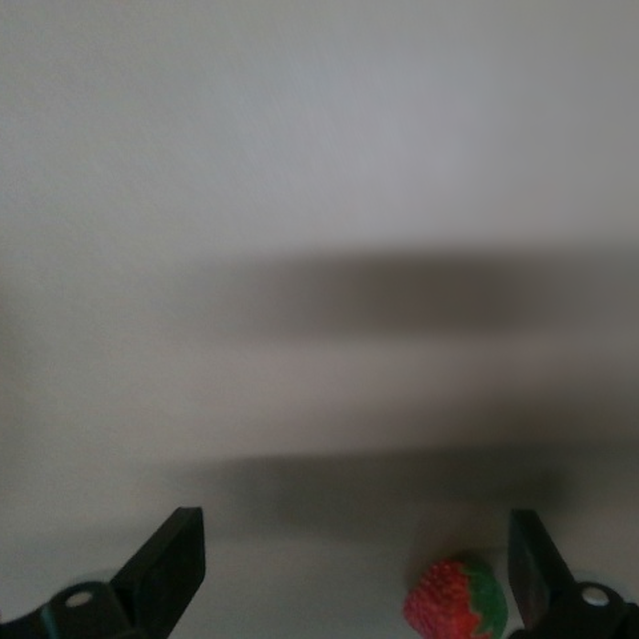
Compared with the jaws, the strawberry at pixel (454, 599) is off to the right.
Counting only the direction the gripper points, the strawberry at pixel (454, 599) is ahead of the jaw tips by 12 millimeters.
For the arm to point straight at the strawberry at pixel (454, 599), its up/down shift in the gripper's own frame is 35 millimeters down.
